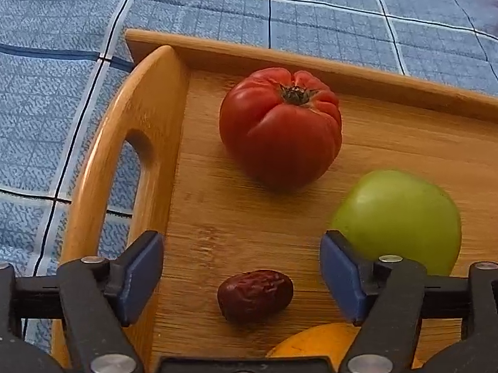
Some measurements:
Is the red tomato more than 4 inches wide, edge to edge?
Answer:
Nope.
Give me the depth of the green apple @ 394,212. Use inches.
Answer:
6.2 inches.
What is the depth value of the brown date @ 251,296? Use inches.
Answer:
6.3 inches.
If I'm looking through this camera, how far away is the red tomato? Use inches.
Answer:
7.6 inches.
